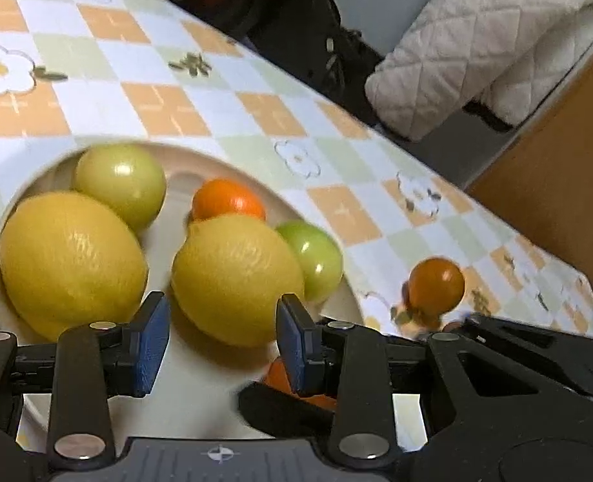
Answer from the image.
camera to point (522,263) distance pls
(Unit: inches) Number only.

21.6

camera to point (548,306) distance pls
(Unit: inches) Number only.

20.7

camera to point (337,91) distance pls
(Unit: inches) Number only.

42.9

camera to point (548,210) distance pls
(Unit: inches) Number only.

28.3

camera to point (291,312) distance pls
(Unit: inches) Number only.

5.3

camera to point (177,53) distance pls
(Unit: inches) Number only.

15.1

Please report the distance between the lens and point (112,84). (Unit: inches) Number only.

12.2

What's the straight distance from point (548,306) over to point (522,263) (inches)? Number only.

2.5

